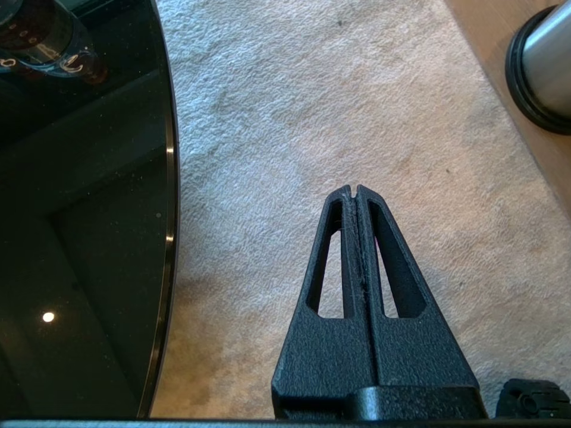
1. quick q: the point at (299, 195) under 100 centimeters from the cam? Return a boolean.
True
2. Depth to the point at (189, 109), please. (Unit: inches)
About 27.0 inches.
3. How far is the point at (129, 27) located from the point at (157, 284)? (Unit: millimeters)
About 142 millimeters.
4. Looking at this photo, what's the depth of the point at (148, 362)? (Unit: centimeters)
About 20.9 centimeters.
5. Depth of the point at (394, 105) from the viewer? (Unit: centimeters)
About 66.0 centimeters.
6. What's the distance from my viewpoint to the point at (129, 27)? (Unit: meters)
About 0.224 meters.
